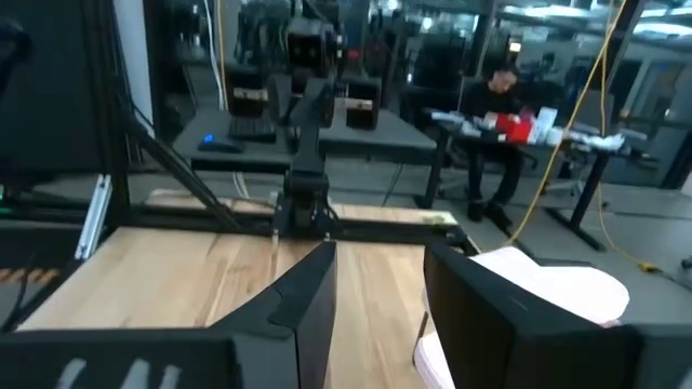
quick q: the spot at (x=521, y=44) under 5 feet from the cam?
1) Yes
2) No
2)
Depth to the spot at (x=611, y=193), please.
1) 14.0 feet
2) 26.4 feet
1)
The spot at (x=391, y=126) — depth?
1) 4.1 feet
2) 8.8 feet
1)
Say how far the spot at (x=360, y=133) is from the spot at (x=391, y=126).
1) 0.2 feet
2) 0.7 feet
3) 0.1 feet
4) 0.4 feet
2)
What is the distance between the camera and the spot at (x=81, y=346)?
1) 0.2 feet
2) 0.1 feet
2)
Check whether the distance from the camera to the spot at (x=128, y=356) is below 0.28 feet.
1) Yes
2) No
1)
